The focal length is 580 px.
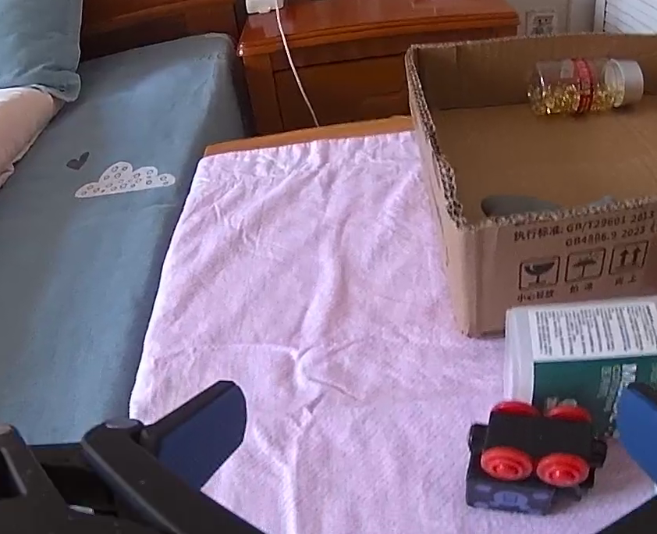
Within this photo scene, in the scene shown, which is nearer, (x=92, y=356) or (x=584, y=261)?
(x=584, y=261)

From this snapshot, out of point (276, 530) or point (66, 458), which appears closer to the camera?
point (66, 458)

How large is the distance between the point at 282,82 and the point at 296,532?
84.0 centimetres

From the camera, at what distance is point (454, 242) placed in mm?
269

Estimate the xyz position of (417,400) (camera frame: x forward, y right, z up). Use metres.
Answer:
(0.277, 0.042, -0.066)

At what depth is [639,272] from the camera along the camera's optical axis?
272mm

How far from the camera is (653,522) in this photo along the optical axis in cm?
6.1

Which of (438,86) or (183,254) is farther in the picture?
(438,86)

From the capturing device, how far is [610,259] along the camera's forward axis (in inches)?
10.45

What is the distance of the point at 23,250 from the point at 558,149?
0.557m

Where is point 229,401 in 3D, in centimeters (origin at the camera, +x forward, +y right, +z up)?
(14.0, -2.5, -3.3)

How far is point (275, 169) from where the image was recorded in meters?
0.469

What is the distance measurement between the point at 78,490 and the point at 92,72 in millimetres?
1078

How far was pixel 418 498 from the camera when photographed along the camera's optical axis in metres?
0.241

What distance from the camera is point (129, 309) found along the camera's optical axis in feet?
1.652

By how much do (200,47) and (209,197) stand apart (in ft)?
2.160

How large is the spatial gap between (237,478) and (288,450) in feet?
0.094

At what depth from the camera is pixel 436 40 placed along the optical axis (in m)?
0.925

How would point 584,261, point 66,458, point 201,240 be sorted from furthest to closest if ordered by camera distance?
point 201,240 → point 584,261 → point 66,458

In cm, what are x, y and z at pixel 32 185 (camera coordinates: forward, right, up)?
(70.6, -40.3, 10.4)

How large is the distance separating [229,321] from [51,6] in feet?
2.738

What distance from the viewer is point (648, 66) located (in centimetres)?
44.1

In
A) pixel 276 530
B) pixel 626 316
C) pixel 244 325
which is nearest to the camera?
pixel 626 316
